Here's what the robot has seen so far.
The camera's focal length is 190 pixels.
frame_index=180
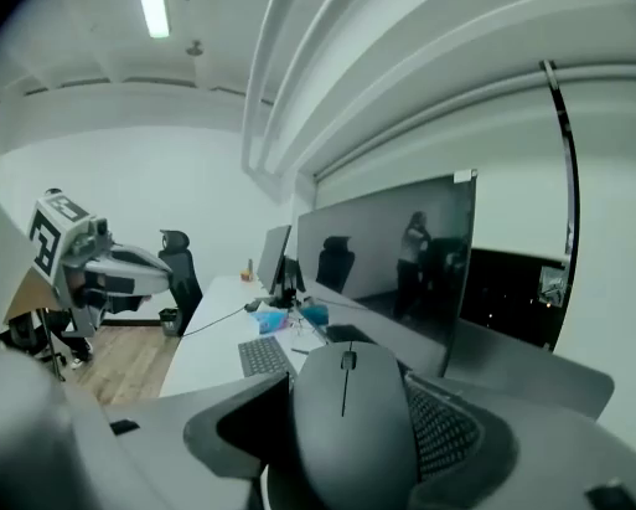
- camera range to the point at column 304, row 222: 65.9 centimetres
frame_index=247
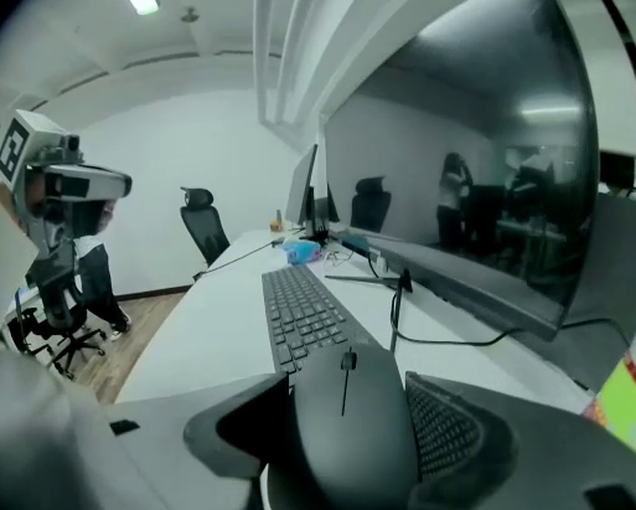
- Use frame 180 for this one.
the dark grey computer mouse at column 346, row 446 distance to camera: 4.6 centimetres
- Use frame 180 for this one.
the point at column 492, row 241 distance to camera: 42.3 centimetres
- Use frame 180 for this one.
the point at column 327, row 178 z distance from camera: 161.0 centimetres
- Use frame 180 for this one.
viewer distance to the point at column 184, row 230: 196.3 centimetres
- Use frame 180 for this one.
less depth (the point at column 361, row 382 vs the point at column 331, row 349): the point at column 361, row 382
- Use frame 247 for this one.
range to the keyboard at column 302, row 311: 32.0 centimetres
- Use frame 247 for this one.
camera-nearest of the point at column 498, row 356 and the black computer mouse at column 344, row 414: the black computer mouse at column 344, row 414
